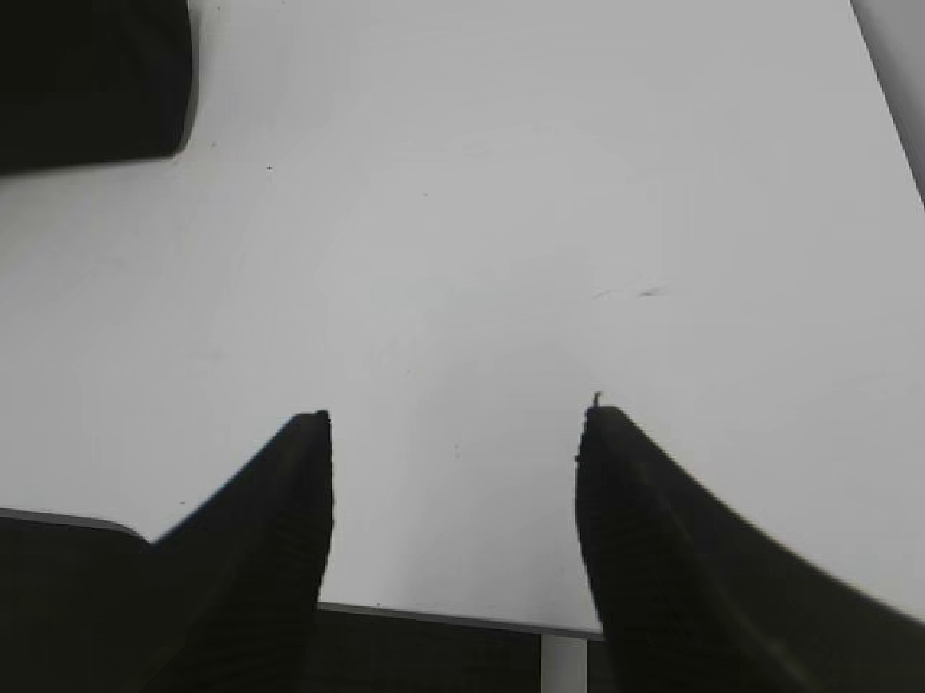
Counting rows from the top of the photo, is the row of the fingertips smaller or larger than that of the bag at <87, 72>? Larger
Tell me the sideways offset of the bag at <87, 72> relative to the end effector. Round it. Left by 0.19 meters
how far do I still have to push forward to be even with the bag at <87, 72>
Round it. 0.31 meters
